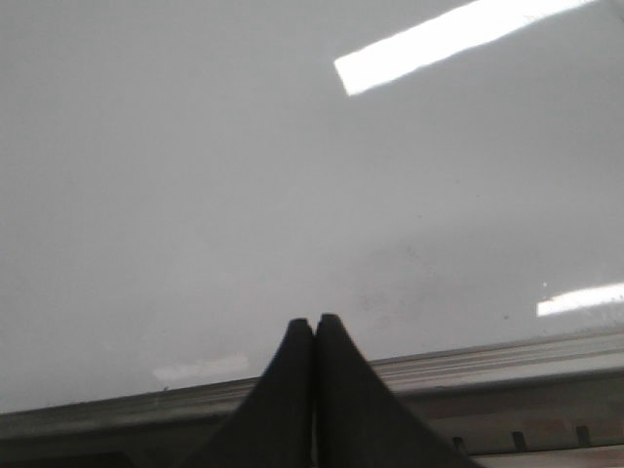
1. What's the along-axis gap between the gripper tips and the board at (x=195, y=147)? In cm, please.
22.0 centimetres
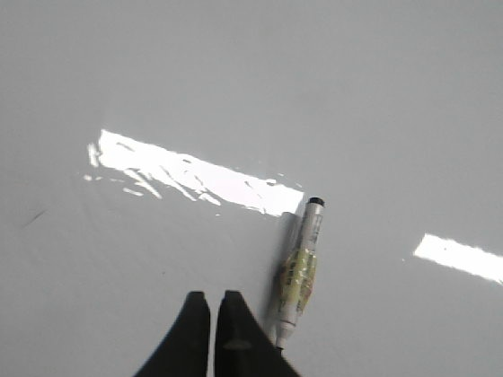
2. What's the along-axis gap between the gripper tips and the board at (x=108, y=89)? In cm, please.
25.0 centimetres
